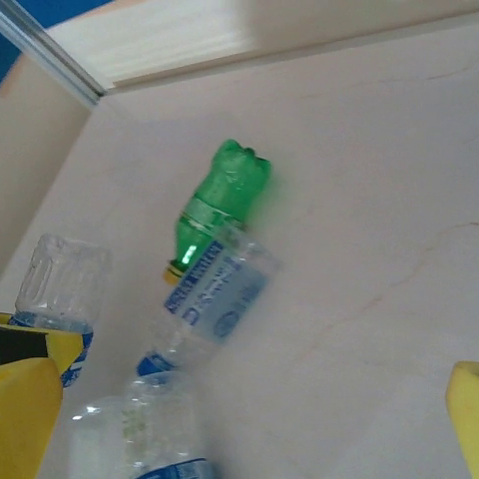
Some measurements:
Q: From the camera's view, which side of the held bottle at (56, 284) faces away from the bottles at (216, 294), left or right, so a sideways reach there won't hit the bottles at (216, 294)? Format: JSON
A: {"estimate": "left"}
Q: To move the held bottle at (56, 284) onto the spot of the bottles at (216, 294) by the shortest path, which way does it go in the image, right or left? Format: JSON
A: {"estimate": "right"}
